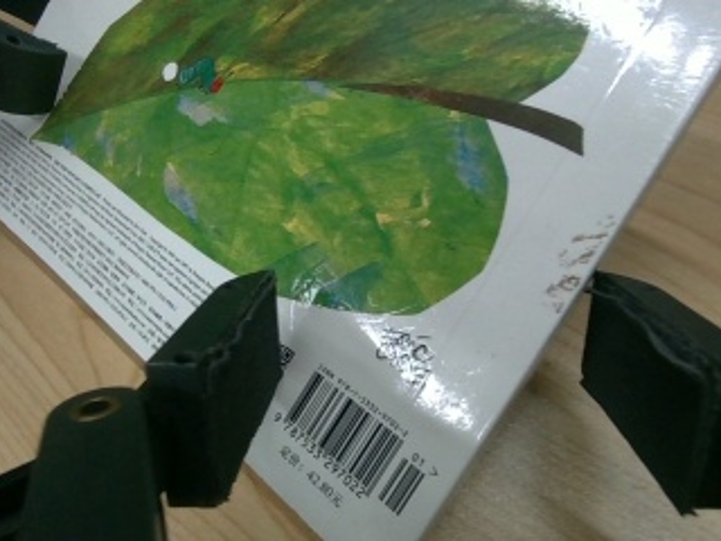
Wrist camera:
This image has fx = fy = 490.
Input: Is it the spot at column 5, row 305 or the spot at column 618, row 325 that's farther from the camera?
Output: the spot at column 5, row 305
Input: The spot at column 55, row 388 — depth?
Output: 0.138 m
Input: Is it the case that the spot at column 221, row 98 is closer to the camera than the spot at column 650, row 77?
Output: no
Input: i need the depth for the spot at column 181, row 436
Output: 0.065 m
